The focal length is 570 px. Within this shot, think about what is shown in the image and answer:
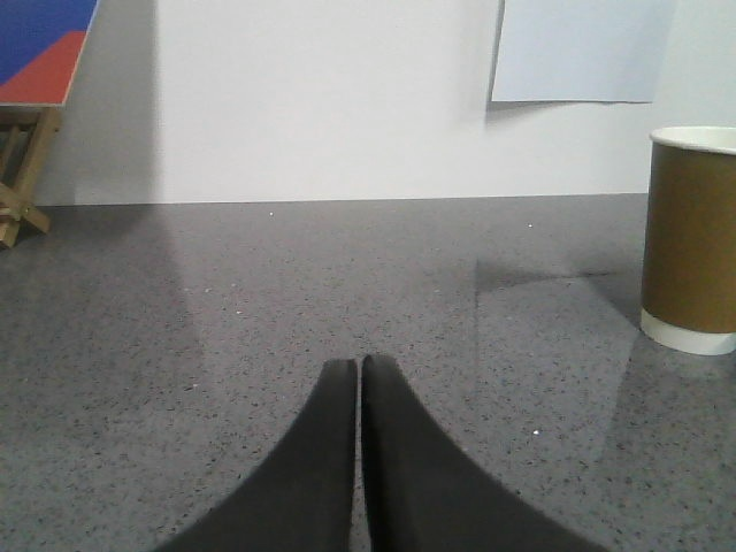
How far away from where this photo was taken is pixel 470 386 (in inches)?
12.80

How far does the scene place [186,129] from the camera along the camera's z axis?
0.662 m

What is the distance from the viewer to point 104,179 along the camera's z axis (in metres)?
0.678

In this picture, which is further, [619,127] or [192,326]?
[619,127]

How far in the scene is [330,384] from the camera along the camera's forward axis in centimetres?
10.1

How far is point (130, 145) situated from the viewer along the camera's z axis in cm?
66.5

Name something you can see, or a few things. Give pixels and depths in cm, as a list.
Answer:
- cup [692, 236]: 33.6 cm
- red-and-blue board [29, 98]: 44.1 cm

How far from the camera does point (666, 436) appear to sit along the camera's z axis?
0.283 m

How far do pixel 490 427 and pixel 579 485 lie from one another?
0.051 m

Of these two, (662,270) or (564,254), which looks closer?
(662,270)

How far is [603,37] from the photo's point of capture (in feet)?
2.100

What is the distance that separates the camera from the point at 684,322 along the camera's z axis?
35.4 cm

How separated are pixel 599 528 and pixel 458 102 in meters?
0.524

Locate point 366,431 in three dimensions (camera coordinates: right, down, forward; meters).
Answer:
(0.002, 0.032, 0.102)

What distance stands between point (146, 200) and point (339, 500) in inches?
26.59

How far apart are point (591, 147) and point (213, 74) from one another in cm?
45.7

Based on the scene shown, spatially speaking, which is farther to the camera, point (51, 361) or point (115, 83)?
point (115, 83)

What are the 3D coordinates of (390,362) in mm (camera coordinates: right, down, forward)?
(7, 22, 111)
